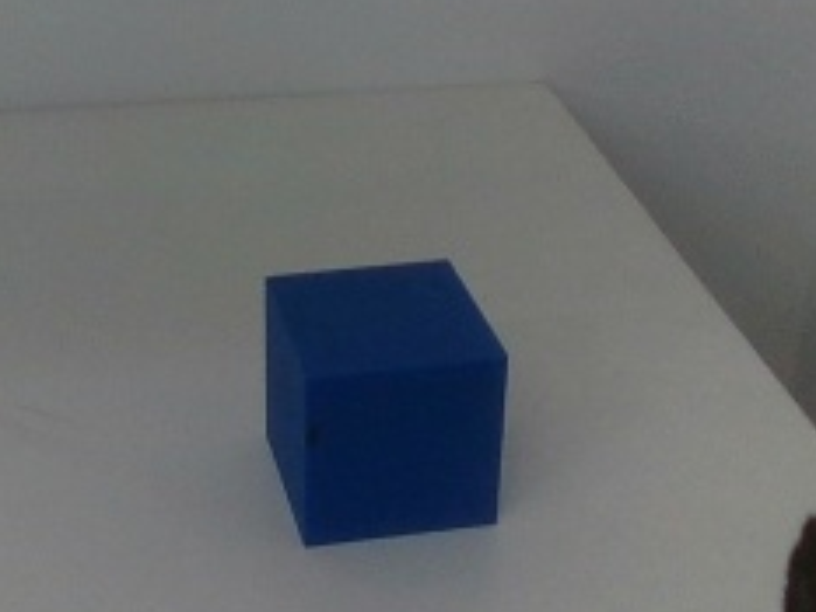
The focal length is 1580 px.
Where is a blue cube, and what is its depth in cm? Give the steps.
Position in the image: (386, 358)
Edges: (376, 266), (398, 535)
Span in the image = √((398 - 376)² + (535 - 266)²) = 270 px
True span ≈ 6.9 cm
Distance from the camera = focal length · true span / span in the image = 1580 · 6.9 / 270 = 40.4 cm
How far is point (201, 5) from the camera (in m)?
0.649
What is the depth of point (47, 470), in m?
0.432
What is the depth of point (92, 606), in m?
0.383
